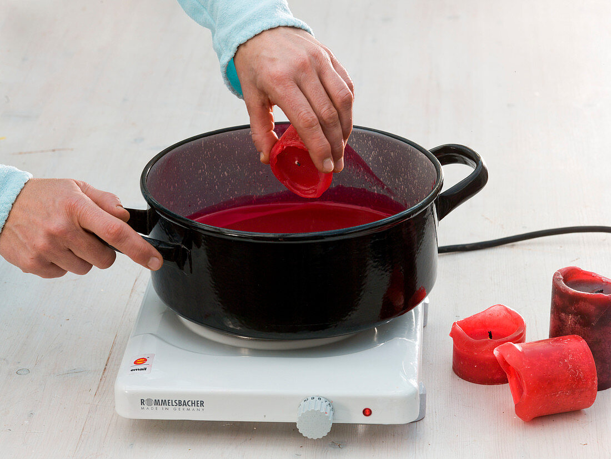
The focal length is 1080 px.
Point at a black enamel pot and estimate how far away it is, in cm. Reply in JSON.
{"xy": [298, 260], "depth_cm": 90.1}
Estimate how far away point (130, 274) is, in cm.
124.2
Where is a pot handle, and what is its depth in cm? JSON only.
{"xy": [162, 247], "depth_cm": 93.5}
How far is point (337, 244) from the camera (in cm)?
90.0
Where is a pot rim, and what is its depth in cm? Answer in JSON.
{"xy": [291, 237], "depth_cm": 88.8}
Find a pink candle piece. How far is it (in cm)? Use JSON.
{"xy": [549, 375], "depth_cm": 94.2}
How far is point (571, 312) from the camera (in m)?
0.978
